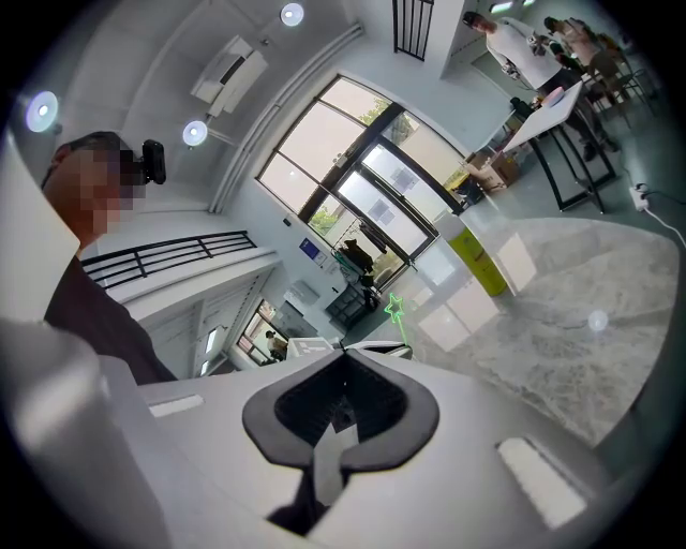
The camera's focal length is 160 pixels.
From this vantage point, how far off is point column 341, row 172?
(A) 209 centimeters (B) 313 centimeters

(B)

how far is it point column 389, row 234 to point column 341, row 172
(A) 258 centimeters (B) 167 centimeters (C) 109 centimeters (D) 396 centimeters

(B)

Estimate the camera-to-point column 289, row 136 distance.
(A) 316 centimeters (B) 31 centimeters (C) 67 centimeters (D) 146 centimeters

(A)

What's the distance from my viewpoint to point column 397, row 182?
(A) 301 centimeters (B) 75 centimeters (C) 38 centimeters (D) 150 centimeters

(A)

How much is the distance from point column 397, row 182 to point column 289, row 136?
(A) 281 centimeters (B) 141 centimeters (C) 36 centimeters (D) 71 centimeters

(A)

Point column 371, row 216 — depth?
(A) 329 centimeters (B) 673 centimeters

(A)

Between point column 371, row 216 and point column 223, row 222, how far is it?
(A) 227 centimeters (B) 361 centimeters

(B)

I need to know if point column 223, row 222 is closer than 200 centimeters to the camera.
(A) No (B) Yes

(A)

